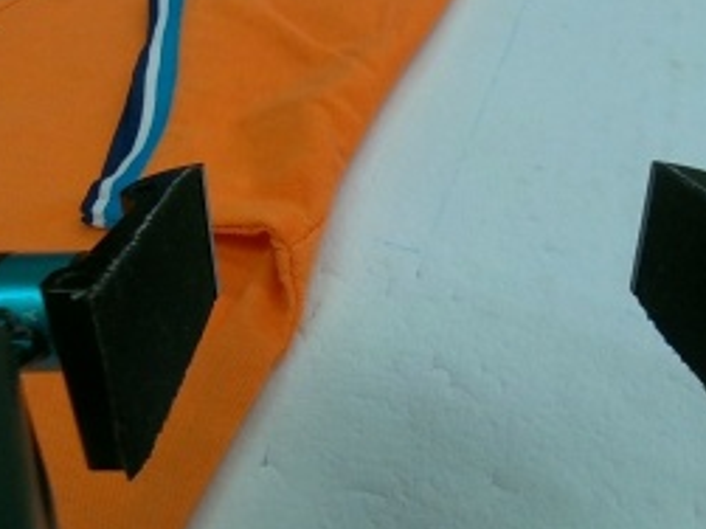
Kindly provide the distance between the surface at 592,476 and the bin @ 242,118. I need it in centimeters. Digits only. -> No bin in view.
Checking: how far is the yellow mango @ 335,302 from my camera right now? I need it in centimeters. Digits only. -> Not in the image.
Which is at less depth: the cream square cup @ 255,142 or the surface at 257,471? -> Not in this picture.
